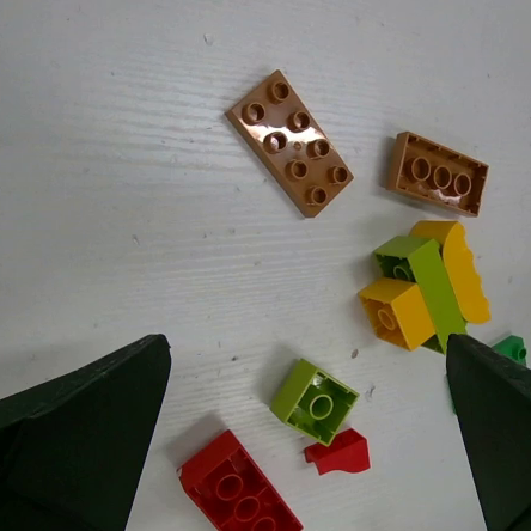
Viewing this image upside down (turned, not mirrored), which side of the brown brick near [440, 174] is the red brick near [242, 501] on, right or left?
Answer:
Right.
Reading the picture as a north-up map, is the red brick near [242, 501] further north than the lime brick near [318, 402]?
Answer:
No.
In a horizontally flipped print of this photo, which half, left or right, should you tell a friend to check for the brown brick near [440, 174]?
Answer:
Left.
